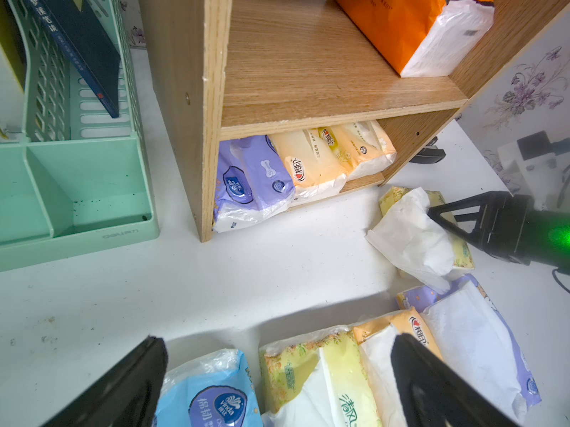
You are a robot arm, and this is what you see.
[INFO] farther of the spot at pixel (x=222, y=289) and the spot at pixel (x=421, y=230): The spot at pixel (x=421, y=230)
[INFO] distance from camera to the spot at pixel (x=140, y=190): 29.1 centimeters
[INFO] the spot at pixel (x=553, y=279) depth from viewpoint: 45.9 centimeters
[INFO] camera depth of the spot at pixel (x=65, y=269): 23.9 centimeters
[INFO] closer to viewer the spot at pixel (x=455, y=130) vs the spot at pixel (x=300, y=283): The spot at pixel (x=300, y=283)
[INFO] the spot at pixel (x=222, y=289)–the spot at pixel (x=421, y=230) distance: 26.4 centimeters
